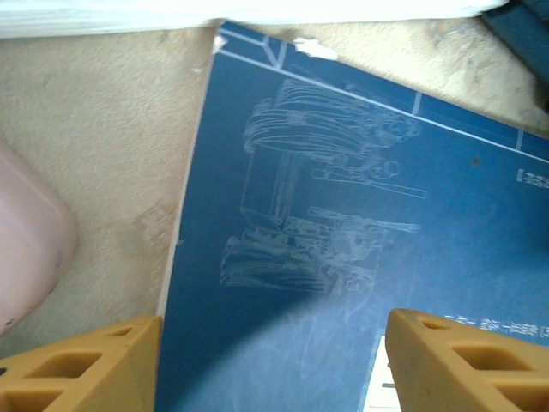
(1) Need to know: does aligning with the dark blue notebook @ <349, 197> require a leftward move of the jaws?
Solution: Nope
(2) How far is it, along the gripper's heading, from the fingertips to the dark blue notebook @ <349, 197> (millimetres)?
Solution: ~30 millimetres
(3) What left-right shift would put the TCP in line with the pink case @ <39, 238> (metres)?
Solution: 0.054 metres to the left
